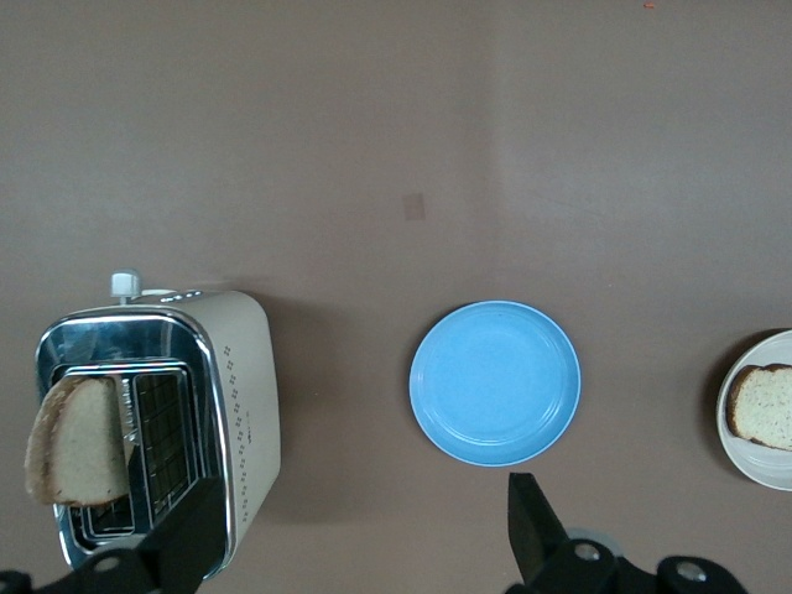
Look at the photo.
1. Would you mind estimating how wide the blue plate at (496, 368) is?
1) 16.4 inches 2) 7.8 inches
2) 7.8 inches
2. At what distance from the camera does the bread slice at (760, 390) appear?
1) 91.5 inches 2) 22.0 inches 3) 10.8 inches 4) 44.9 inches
2) 22.0 inches
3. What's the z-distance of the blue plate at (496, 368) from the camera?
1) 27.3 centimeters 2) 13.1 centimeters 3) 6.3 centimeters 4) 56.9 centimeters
4) 56.9 centimeters
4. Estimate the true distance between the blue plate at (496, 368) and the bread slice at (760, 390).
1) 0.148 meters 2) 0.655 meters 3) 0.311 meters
3) 0.311 meters
